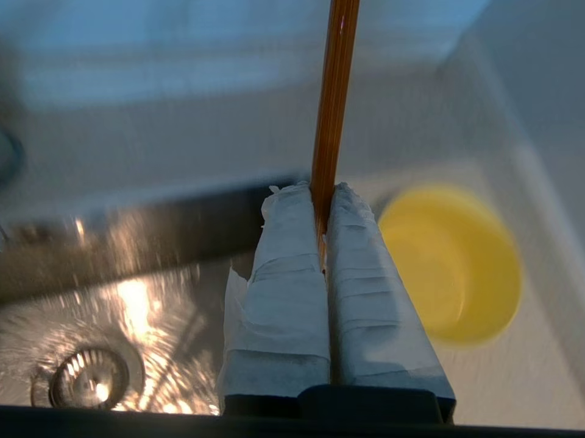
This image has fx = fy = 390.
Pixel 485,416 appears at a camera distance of 0.309 m.
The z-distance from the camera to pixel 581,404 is 0.326 m.
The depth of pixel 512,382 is 0.322 m.
